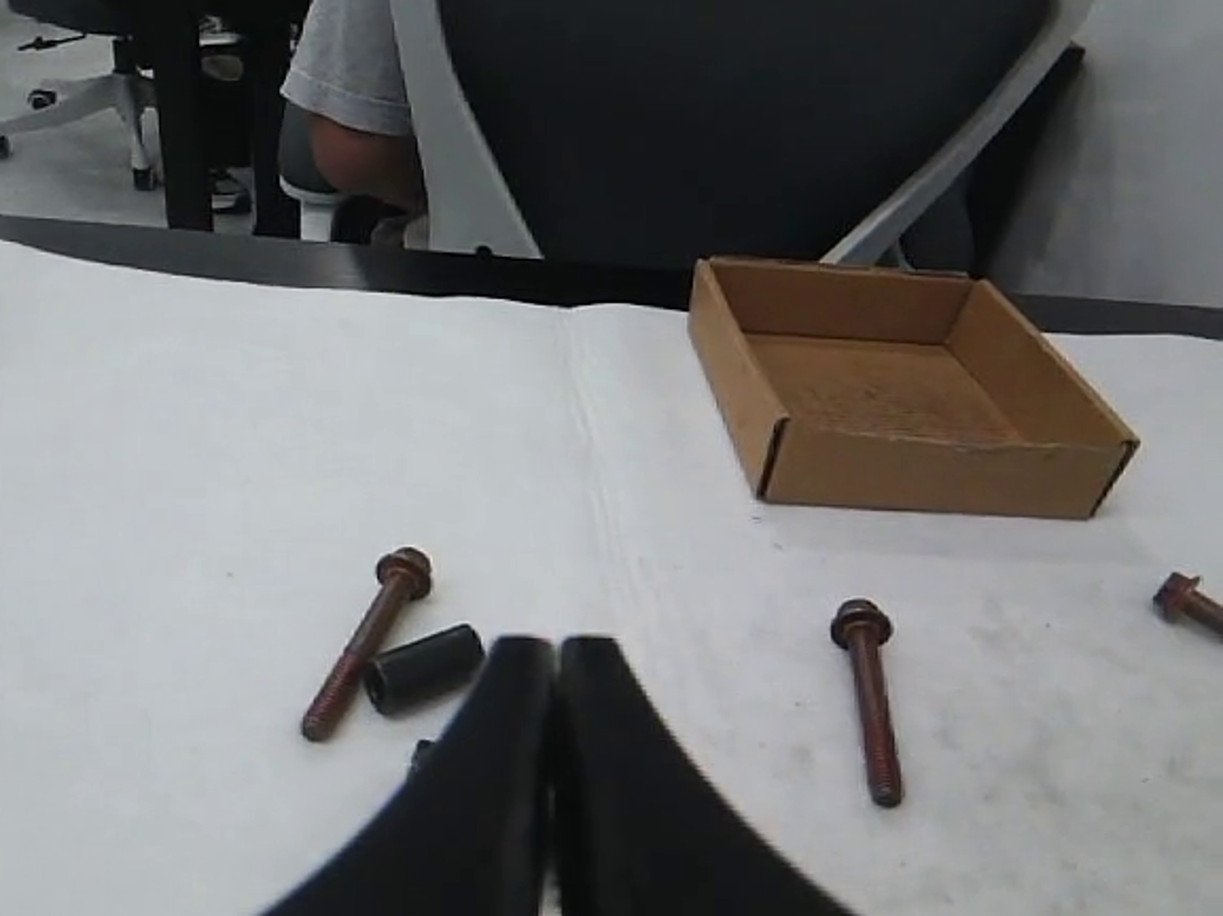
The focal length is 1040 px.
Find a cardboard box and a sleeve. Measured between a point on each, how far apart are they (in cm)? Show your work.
Cardboard box: at (925, 471), depth: about 42.2 cm
Sleeve: at (427, 668), depth: about 31.6 cm
Offset across the image: about 19.6 cm
Depth offset = 42.2 - 31.6 = 10.6 cm
Straight-line distance = sqrt(offset across the image^2 + depth offset^2) = sqrt(19.6^2 + 10.6^2) = 22.3 cm
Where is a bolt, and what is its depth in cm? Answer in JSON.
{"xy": [359, 645], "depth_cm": 32.3}
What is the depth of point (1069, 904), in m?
0.29
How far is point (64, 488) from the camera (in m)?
0.39
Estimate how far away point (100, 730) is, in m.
0.30
